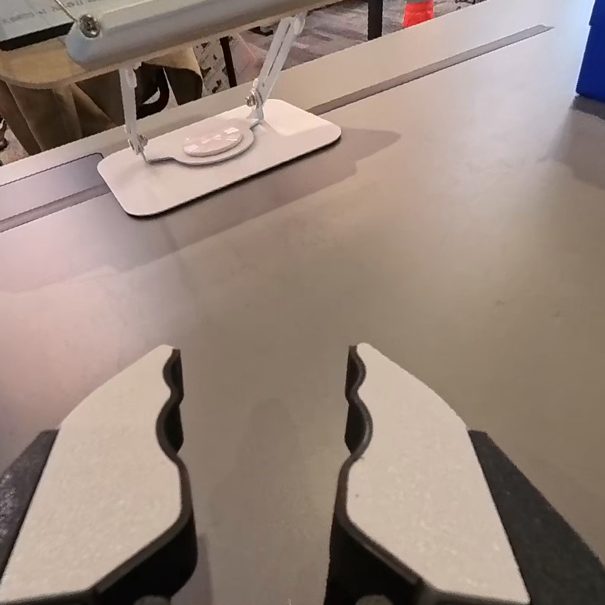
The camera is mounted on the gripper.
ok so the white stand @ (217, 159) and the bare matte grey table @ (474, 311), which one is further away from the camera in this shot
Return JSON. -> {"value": "white stand"}
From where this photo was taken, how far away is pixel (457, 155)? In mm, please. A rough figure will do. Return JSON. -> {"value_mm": 398}
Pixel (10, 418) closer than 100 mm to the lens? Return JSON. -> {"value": false}
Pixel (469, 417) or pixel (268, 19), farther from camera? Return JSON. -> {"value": "pixel (268, 19)"}
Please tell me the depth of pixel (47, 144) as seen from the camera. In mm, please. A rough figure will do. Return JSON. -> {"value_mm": 1367}
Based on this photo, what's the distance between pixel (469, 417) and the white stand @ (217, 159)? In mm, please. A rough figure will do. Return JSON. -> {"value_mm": 342}
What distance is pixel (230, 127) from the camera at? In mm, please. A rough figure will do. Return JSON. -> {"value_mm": 473}
